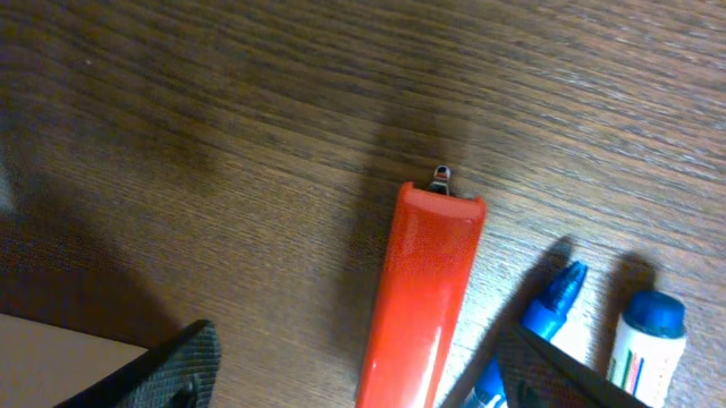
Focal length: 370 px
The blue cap at (x=653, y=313) sits 9 centimetres from the gripper's fingertips.
